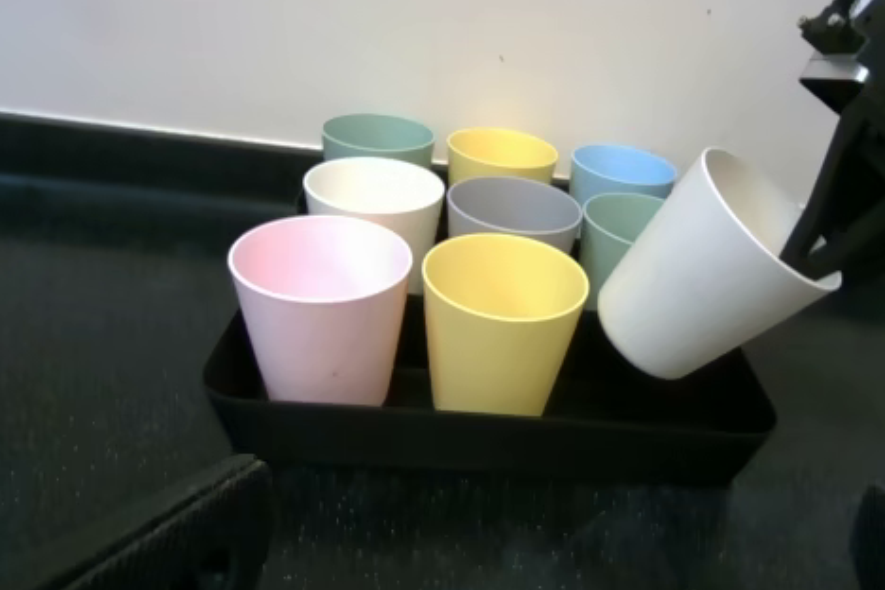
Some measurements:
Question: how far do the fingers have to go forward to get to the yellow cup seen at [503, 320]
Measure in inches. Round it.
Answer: 6

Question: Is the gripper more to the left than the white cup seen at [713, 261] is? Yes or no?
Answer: Yes.

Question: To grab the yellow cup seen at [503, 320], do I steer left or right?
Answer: left

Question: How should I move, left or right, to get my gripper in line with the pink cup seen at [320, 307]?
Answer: left

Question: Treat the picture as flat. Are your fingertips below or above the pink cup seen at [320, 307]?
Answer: Below.

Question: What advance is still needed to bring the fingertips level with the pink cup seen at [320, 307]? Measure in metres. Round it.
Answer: 0.14

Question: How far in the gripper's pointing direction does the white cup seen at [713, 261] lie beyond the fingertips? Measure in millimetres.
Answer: 141

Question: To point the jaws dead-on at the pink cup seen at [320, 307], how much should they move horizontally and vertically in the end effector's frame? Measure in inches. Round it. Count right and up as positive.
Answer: -4, -1

